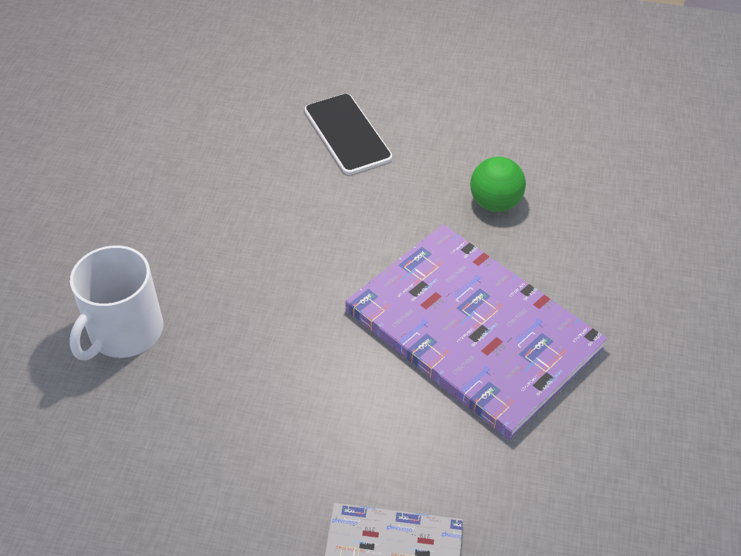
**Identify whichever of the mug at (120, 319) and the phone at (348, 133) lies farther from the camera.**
phone

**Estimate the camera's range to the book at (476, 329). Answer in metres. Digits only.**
1.082

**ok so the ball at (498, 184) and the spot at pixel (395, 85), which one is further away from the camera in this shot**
spot at pixel (395, 85)

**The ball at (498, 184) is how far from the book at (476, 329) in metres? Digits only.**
0.190

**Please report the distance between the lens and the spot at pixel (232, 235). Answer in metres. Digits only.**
1.192

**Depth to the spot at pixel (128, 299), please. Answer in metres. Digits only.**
1.013

